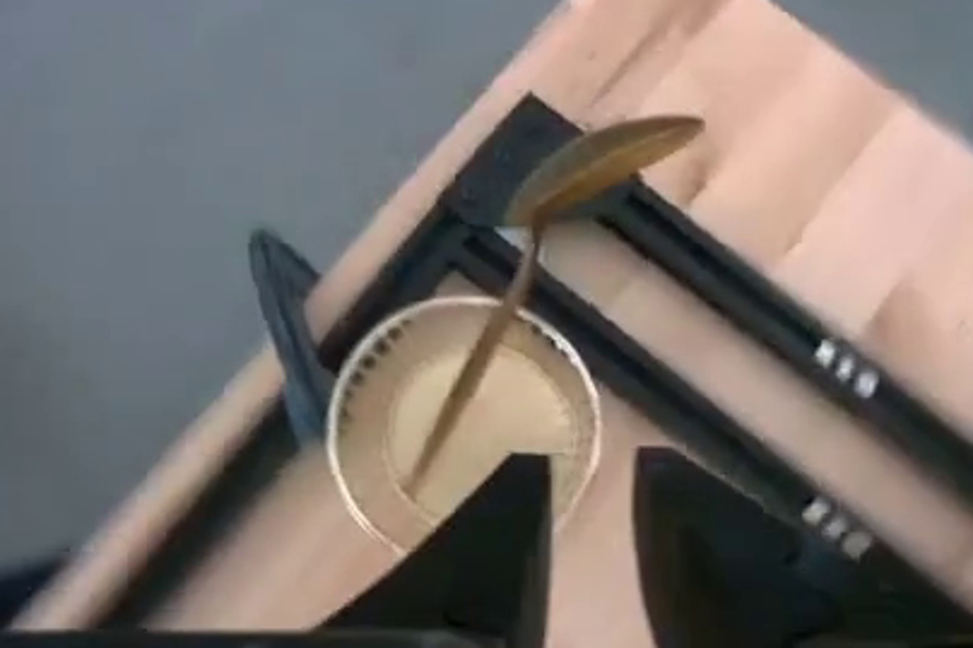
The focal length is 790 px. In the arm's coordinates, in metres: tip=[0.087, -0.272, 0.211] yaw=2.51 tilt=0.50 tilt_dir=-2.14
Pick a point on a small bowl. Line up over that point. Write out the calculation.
Small bowl: at (528, 415)
Where the gripper would land: (570, 451)
Gap right in the image: about -0.018 m
Gap up in the image: about 0.016 m
Image right, in the arm's axes = (cos(yaw), sin(yaw)) = (cos(2.51), sin(2.51)) = (-0.807, 0.590)
Image up, in the arm's axes = (-sin(yaw), cos(yaw)) = (-0.590, -0.807)
Move = gap right * image right + gap up * image up = -0.018 * (-0.807, 0.590) + 0.016 * (-0.590, -0.807) = (0.005, -0.024) m
Goal = tip + move = (0.087, -0.272) + (0.005, -0.024) = (0.092, -0.296) m
Length of the move = sqrt(0.005^2 + (-0.024)^2) = 0.025 m
Already lined up (within 0.02 m)? 0.025 >= 0.02, so no
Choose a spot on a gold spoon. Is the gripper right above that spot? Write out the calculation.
Gold spoon: at (610, 152)
Where the gripper would land: (570, 451)
Gap right in the image: about 0.006 m
Gap up in the image: about 0.069 m
Image right, in the arm's axes = (cos(yaw), sin(yaw)) = (cos(2.51), sin(2.51)) = (-0.807, 0.590)
Image up, in the arm's axes = (-sin(yaw), cos(yaw)) = (-0.590, -0.807)
Move = gap right * image right + gap up * image up = 0.006 * (-0.807, 0.590) + 0.069 * (-0.590, -0.807) = (-0.046, -0.052) m
Goal = tip + move = (0.087, -0.272) + (-0.046, -0.052) = (0.041, -0.324) m
Length of the move = sqrt((-0.046)^2 + (-0.052)^2) = 0.069 m
Lined up (within 0.02 m)? 0.069 >= 0.02, so no
